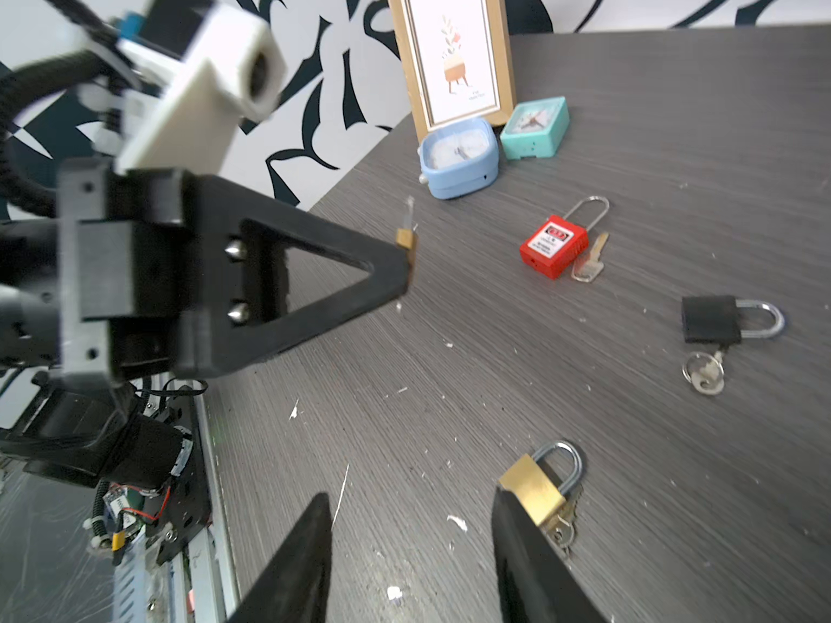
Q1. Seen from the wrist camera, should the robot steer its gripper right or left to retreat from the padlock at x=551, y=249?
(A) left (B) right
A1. A

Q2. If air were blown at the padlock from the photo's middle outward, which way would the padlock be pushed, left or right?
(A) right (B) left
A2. A

